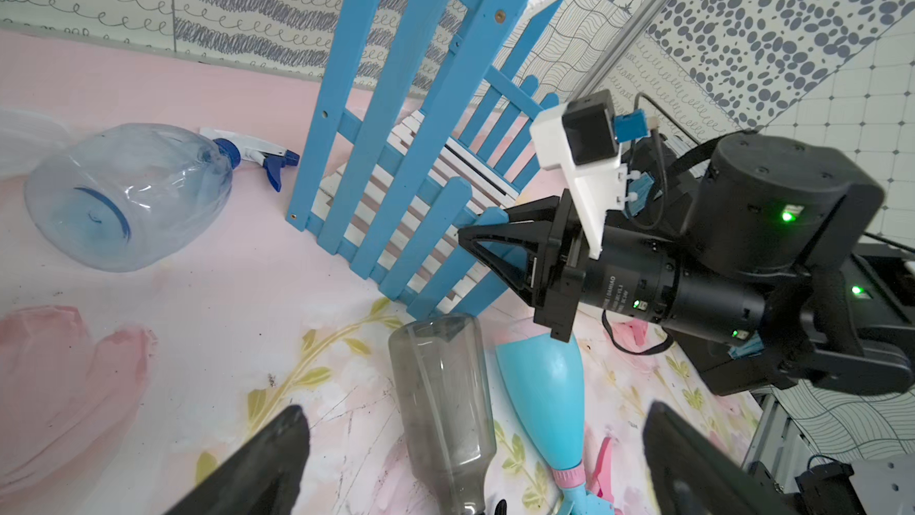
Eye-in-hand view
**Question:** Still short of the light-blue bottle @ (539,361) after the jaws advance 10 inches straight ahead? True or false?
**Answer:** false

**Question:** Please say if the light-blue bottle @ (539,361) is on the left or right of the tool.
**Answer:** right

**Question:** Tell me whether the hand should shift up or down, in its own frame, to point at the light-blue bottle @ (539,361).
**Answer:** down

